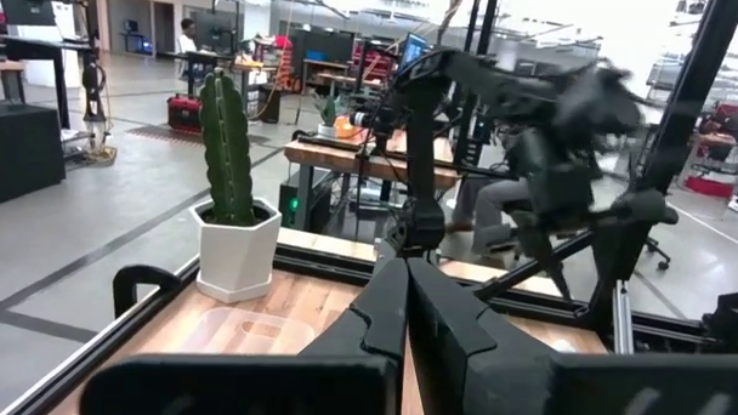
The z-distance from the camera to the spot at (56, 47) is 139.6 inches.
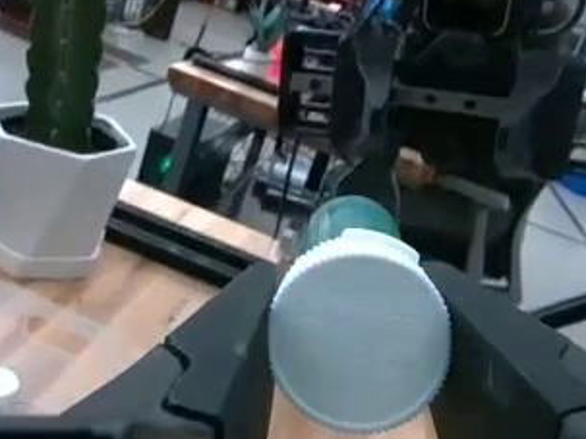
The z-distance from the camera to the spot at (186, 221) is 32.9 inches.
